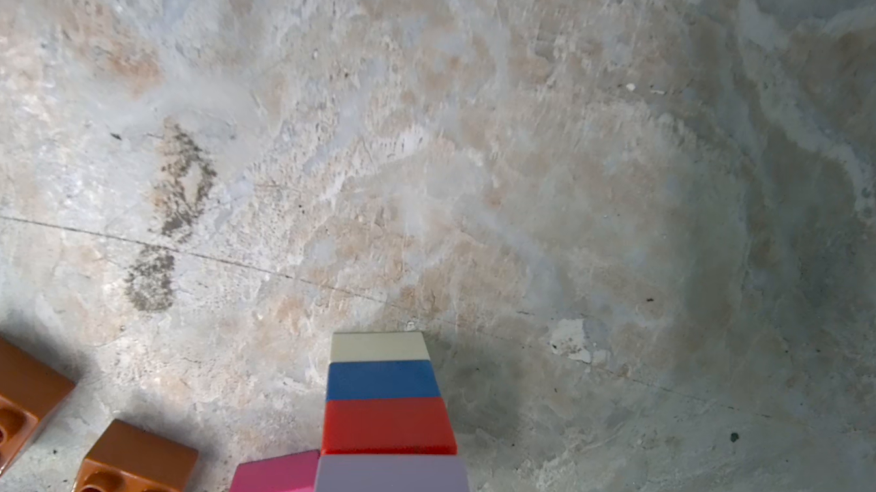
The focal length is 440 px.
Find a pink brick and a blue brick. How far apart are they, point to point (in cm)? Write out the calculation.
Pink brick: pixel (274, 486), depth ≈ 15.1 cm
Blue brick: pixel (391, 377), depth ≈ 12.5 cm
Gap across the image ≈ 5.6 cm
Depth gap = 15.1 − 12.5 = 2.6 cm
Total distance = √(gap across the image² + depth gap²) = √(5.6² + 2.6²) = 6.2 cm
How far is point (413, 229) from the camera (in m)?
0.140
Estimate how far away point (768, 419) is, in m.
0.178
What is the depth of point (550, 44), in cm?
12.5
